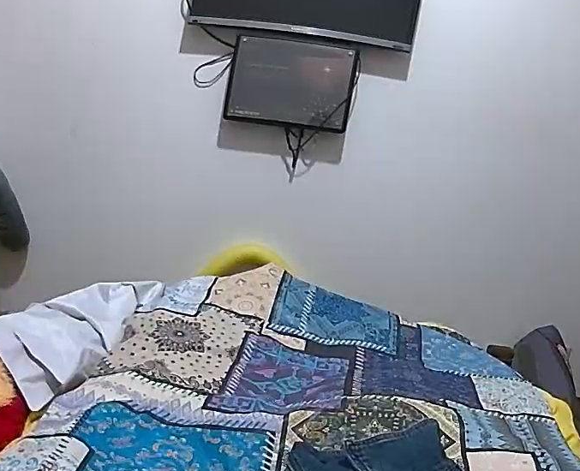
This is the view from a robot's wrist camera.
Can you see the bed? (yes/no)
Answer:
yes
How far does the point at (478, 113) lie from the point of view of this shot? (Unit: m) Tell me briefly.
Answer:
Around 1.79 m.
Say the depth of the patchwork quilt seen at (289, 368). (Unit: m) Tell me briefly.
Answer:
About 0.91 m from the camera.
